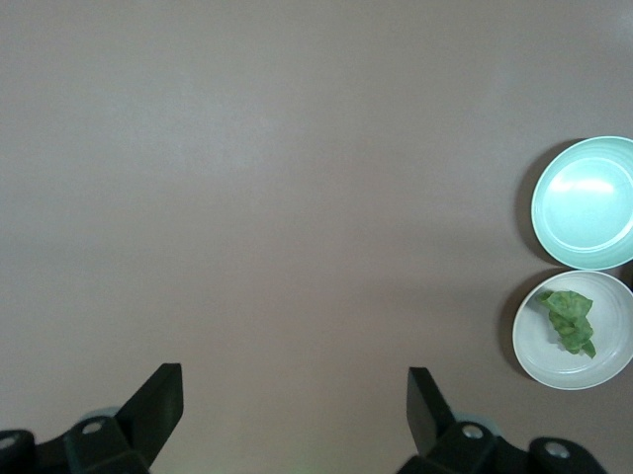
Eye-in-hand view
Query: Distance from the surface at (27, 172) to the plate near (539, 361)?
Result: Roughly 34.4 inches in a straight line.
Query: Distance from the surface at (201, 264) to the surface at (222, 277)?
Result: Roughly 1.6 inches in a straight line.
Query: Distance from the surface at (523, 163) to the surface at (563, 274)?
Result: Roughly 7.0 inches in a straight line.
Query: Distance from the surface at (278, 151) to the surface at (4, 262)?
Result: Roughly 19.2 inches in a straight line.
